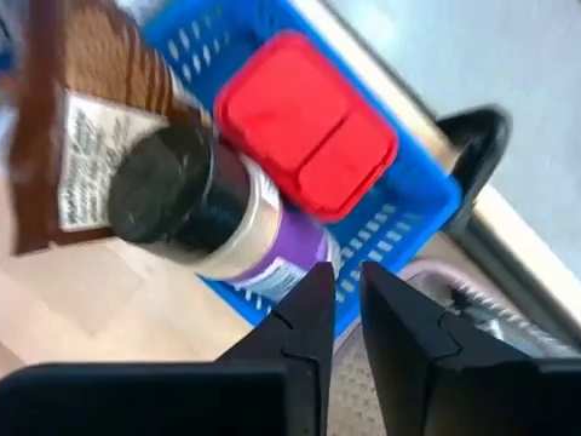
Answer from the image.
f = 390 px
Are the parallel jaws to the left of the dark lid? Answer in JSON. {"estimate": false}
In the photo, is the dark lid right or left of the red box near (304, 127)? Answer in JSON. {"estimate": "left"}
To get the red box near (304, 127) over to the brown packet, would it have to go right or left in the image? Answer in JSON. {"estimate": "left"}
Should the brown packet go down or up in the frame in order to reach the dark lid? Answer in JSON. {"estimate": "down"}
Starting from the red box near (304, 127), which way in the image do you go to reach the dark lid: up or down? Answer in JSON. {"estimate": "down"}
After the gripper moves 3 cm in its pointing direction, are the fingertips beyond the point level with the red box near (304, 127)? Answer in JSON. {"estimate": false}
